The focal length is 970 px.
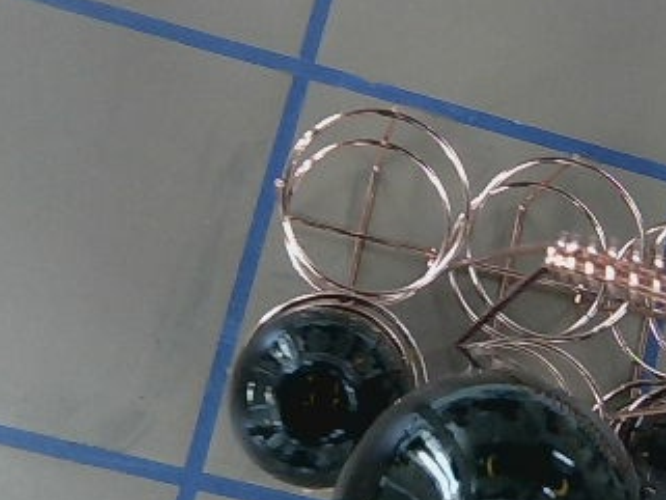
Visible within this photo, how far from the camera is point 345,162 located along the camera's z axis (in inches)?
21.89

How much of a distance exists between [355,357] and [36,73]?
11.57 inches

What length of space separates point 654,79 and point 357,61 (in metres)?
0.179

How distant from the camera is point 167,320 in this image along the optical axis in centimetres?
54.2

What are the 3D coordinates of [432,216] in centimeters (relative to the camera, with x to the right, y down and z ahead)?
(5.7, -1.9, 55.3)

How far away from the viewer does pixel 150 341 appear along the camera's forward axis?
21.27 inches

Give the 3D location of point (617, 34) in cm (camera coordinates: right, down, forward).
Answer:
(17.1, -13.1, 57.2)

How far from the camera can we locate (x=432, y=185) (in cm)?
55.5

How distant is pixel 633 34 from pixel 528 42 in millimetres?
66

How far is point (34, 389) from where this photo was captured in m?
0.535

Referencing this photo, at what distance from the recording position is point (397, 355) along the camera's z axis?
14.50 inches

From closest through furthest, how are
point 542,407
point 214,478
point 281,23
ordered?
1. point 542,407
2. point 214,478
3. point 281,23

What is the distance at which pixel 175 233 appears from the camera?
548 mm

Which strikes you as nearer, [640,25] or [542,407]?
[542,407]

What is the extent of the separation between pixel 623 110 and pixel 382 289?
0.181 m

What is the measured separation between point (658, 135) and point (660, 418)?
0.217 meters

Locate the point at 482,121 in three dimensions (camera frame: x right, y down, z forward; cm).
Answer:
(8.7, -7.5, 56.2)

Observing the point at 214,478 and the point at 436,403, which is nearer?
the point at 436,403

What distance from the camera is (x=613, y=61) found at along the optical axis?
570 millimetres

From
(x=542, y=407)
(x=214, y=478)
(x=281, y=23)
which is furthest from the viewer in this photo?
(x=281, y=23)

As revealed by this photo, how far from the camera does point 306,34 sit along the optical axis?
56.6 cm

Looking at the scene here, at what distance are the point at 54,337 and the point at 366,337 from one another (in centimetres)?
23.2

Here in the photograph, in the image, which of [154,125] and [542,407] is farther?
[154,125]
